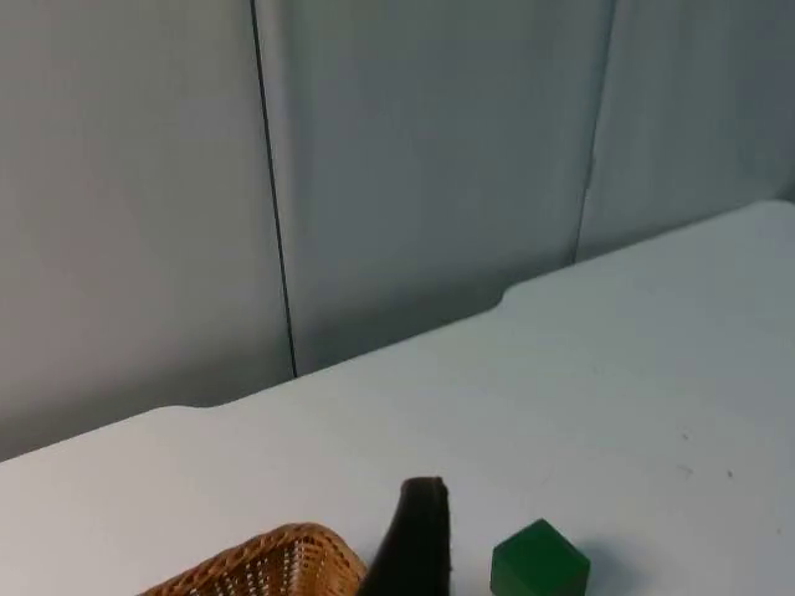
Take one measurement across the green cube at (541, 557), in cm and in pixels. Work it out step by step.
Physical size ≈ 6.5 cm
Edges: (492, 557), (586, 557)
Apparent size = 586 - 492 = 94 px
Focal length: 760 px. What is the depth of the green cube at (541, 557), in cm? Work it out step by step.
Distance = focal length * physical size / apparent size = 760 * 6.5 / 94 = 52.6 cm
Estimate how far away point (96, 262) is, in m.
0.692
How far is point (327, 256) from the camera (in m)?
0.811
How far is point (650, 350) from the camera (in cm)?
81.9
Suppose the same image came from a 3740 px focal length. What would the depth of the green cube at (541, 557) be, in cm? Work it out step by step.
Distance = focal length * physical size / apparent size = 3740 * 6.5 / 94 = 258.6 cm
